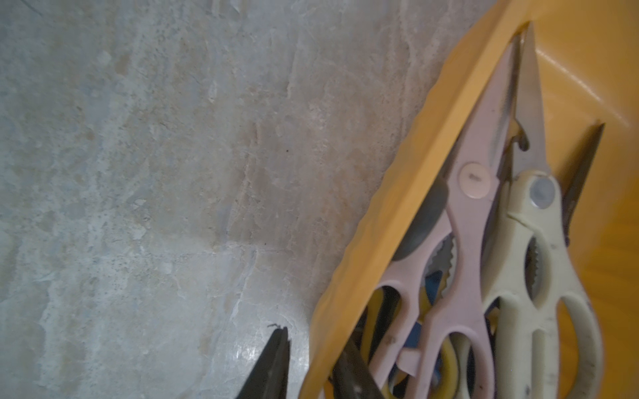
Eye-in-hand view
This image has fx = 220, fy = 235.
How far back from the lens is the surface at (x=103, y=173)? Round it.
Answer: Approximately 12 cm
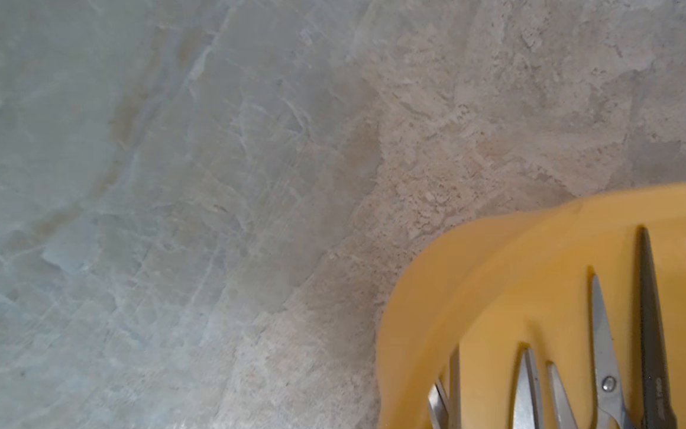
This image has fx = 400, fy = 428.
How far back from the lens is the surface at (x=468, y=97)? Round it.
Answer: Approximately 14 cm
